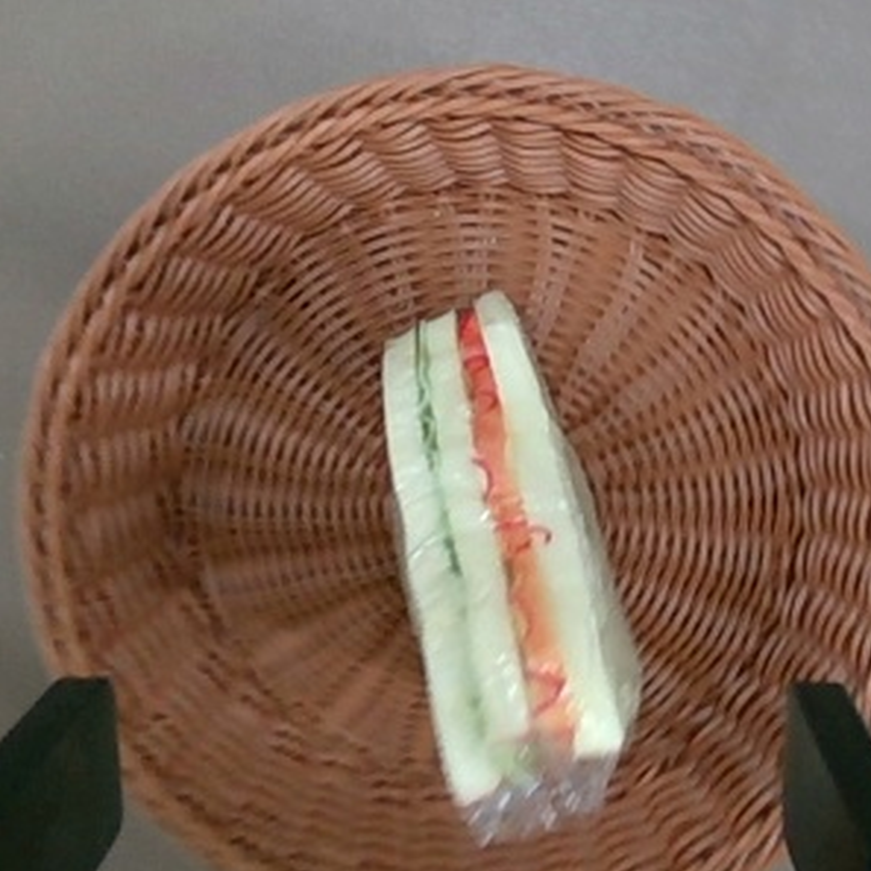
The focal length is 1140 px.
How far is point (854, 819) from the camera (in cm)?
11.4
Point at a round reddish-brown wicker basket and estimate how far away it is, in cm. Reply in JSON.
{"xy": [722, 347], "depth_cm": 38.9}
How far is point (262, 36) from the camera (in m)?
0.385
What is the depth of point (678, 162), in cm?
33.6
